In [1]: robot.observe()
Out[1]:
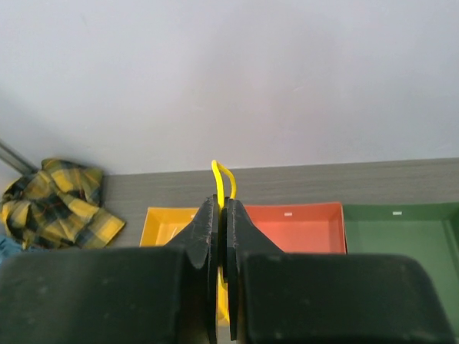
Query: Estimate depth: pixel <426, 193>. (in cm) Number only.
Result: 55.5
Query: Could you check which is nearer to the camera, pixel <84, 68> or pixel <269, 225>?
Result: pixel <84, 68>
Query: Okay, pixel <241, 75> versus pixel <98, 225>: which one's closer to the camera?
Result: pixel <241, 75>
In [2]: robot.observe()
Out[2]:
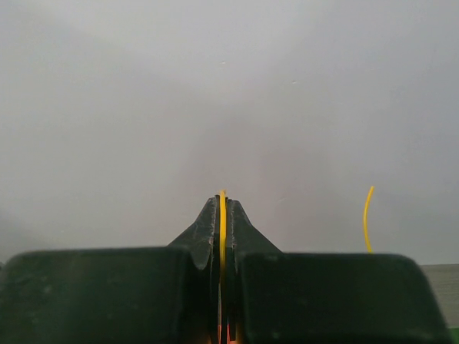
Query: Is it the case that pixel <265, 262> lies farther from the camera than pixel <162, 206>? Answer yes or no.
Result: no
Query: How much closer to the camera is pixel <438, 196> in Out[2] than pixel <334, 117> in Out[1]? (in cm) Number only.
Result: 9.8
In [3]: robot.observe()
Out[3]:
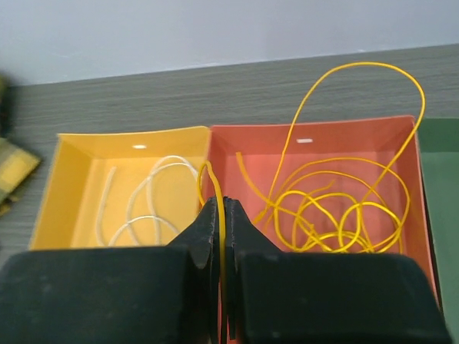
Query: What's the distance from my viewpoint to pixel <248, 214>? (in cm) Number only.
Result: 32.0
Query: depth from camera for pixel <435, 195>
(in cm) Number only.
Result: 28.4
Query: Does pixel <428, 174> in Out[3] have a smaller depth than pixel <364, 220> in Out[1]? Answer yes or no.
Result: yes
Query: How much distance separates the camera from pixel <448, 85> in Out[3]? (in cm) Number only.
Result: 32.2
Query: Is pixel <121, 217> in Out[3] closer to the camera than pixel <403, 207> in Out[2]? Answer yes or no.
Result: yes
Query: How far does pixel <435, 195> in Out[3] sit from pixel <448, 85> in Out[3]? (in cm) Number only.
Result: 12.9
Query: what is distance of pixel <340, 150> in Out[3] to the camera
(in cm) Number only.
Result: 31.4
